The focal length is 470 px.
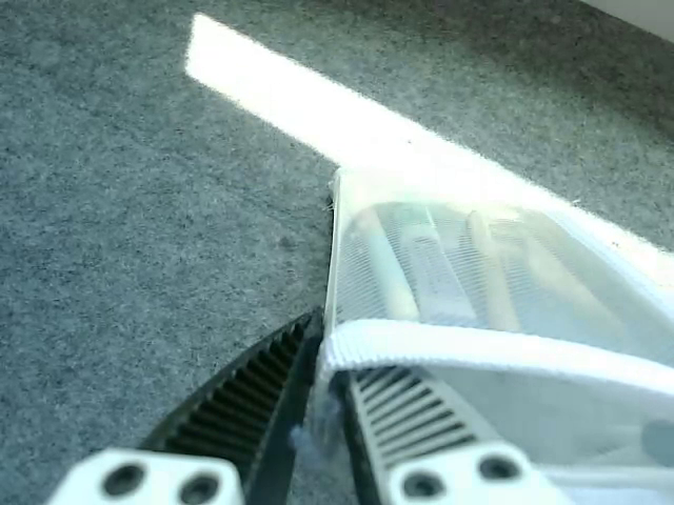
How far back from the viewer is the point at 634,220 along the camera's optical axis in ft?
1.014

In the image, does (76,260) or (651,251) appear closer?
(76,260)

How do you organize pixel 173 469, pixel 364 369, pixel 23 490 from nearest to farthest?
pixel 173 469, pixel 364 369, pixel 23 490

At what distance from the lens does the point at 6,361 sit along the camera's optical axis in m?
0.246

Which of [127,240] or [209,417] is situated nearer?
[209,417]

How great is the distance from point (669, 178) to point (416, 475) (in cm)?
34.0

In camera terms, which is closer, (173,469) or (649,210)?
(173,469)

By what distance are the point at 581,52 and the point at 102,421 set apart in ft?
1.328

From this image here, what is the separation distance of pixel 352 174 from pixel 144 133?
0.135 meters

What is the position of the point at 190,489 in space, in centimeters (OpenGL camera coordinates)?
(-2.2, -3.6, -7.2)

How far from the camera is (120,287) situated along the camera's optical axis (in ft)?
0.872

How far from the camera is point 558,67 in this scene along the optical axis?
354 millimetres

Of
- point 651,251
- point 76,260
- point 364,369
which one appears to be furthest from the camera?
point 651,251

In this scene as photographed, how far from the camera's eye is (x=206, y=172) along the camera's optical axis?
0.978ft

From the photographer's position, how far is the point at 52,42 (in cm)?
32.7

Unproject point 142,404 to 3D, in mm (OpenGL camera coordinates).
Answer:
(-99, -77, -244)

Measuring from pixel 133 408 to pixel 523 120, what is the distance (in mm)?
304

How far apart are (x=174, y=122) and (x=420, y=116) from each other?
0.165 metres

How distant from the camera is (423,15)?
363 millimetres

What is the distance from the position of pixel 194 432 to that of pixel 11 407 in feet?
0.685

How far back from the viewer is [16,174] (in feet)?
0.942

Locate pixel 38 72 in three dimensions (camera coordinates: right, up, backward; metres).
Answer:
(-0.199, 0.121, -0.317)

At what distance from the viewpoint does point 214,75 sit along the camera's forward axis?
1.073 ft
